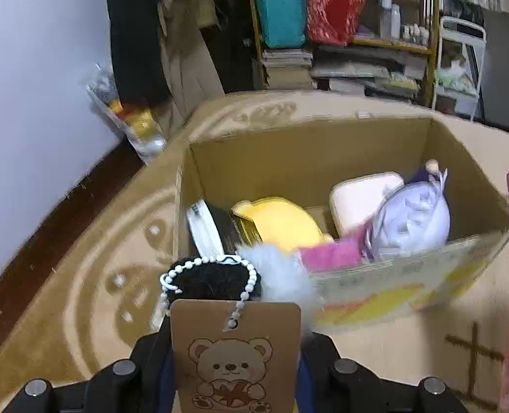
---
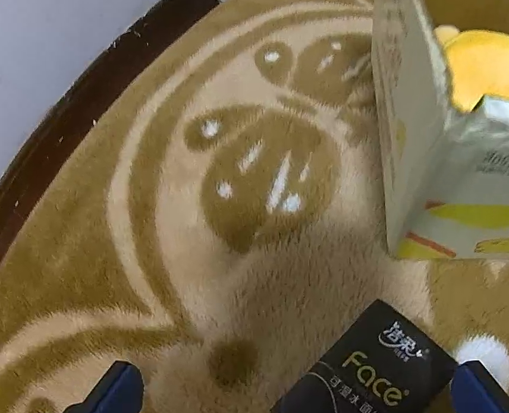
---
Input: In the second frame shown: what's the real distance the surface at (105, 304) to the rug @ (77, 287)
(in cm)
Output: 2.5 cm
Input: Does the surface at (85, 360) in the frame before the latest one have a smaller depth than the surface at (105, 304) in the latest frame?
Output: no
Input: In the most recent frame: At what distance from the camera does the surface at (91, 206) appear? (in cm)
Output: 23.1 cm
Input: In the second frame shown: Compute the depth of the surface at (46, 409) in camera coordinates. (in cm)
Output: 17.3 cm
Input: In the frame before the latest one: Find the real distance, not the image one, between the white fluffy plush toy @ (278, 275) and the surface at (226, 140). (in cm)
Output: 16.4 cm
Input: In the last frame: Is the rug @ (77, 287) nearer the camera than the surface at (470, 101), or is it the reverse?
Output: the surface at (470, 101)
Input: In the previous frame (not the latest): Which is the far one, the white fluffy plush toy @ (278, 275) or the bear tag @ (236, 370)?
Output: the white fluffy plush toy
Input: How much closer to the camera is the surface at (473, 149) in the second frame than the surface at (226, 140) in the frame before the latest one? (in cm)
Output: 17.9 cm
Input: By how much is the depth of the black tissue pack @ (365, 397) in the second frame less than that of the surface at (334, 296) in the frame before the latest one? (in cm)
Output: 5.6 cm
